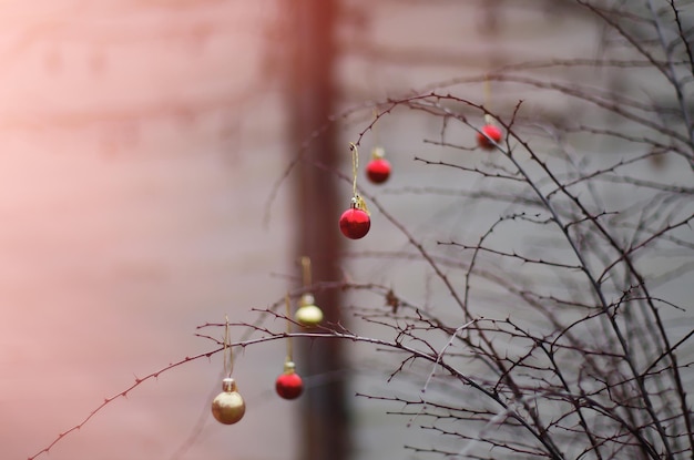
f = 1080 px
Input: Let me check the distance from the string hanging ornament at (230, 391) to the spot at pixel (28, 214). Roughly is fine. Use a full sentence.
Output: Going straight from the string hanging ornament at (230, 391) to the spot at pixel (28, 214) covers 2 feet.
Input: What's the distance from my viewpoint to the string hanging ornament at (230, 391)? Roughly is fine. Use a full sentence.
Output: In this image, the depth of the string hanging ornament at (230, 391) is roughly 3 feet.
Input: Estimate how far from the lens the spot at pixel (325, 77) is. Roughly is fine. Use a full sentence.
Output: In camera coordinates, the spot at pixel (325, 77) has a depth of 5 feet.
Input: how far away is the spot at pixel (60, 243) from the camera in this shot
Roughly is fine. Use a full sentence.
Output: The depth at the spot at pixel (60, 243) is 5 feet.
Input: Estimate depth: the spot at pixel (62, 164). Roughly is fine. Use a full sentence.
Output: The camera sees the spot at pixel (62, 164) at a depth of 5 feet.
